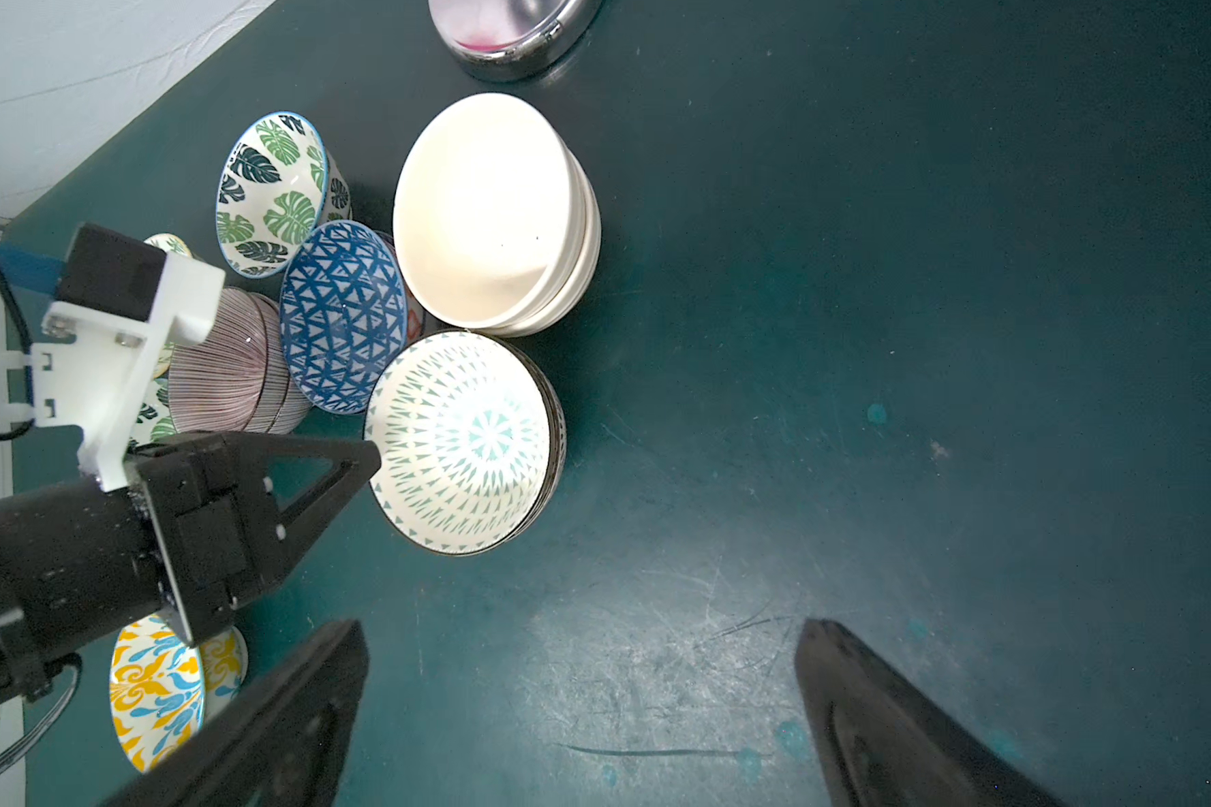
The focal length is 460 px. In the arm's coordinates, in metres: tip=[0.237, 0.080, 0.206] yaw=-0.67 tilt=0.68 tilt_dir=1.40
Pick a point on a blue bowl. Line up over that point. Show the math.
Blue bowl: pixel (341, 294)
Spot straight below the gripper: (686, 521)
Gap right in the image ≈ -0.242 m
Gap up in the image ≈ 0.146 m
Image right, in the arm's axes = (cos(yaw), sin(yaw)) = (cos(-0.67), sin(-0.67)) = (0.784, -0.621)
Image up, in the arm's axes = (-sin(yaw), cos(yaw)) = (0.621, 0.784)
Move = gap right × image right + gap up × image up = -0.242 × (0.784, -0.621) + 0.146 × (0.621, 0.784) = (-0.099, 0.265) m
Target = tip + move = (0.237, 0.080) + (-0.099, 0.265) = (0.138, 0.345) m
Length of the move = √((-0.099)² + 0.265²) = 0.283 m
Lined up to begin with (within 0.02 m)? 0.283 ≥ 0.02, so no
